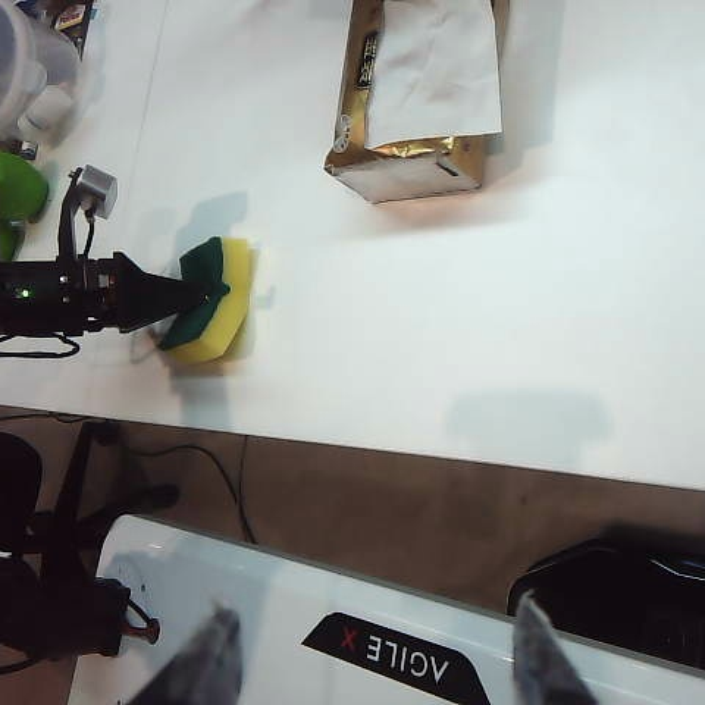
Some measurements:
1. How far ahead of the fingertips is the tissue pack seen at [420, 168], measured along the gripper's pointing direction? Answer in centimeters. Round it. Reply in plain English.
Along where the gripper points, the separation between its tips and the tissue pack seen at [420, 168] is 36 cm.
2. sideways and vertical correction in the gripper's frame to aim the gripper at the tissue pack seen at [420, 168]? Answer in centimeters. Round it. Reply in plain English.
The in-plane displacement from the gripper axis to the tissue pack seen at [420, 168] amounts to 1 cm to the left and 4 cm down.
